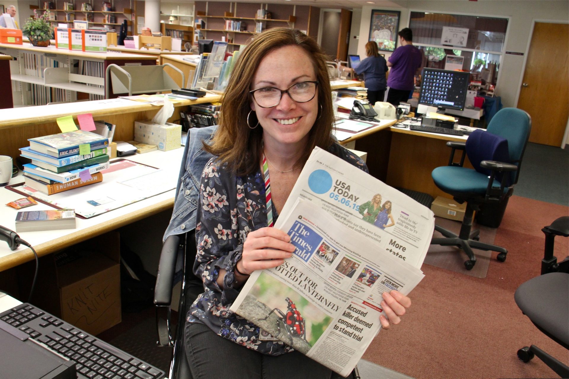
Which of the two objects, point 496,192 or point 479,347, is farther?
point 496,192

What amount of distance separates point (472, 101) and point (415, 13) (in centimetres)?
256

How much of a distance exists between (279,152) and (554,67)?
8.06 meters

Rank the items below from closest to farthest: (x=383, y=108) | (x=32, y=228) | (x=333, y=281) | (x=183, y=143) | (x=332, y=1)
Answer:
1. (x=333, y=281)
2. (x=32, y=228)
3. (x=183, y=143)
4. (x=383, y=108)
5. (x=332, y=1)

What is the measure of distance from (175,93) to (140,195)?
1232mm

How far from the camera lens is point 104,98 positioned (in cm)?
427

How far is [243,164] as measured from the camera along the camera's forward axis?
1130 mm

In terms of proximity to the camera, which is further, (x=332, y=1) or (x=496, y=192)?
(x=332, y=1)

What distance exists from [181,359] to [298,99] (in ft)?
2.39

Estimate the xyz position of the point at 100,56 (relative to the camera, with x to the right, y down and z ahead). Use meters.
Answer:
(-1.82, -1.31, 4.16)

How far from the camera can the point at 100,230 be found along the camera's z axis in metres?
1.32

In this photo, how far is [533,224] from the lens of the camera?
3725 mm

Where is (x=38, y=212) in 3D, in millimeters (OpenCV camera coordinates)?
(-761, 72, 1305)

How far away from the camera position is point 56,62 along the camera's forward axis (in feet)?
15.5

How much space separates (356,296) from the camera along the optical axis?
890mm

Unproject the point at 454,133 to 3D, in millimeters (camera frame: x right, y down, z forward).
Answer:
(1366, -451, 3383)

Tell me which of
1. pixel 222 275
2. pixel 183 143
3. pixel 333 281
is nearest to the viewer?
pixel 333 281

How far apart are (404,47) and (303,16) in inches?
210

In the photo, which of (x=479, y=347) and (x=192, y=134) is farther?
(x=479, y=347)

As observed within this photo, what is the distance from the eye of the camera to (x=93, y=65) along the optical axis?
452 cm

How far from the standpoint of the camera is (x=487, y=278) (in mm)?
2740

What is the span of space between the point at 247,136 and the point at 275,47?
0.84 ft

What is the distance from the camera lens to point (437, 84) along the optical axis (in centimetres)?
375
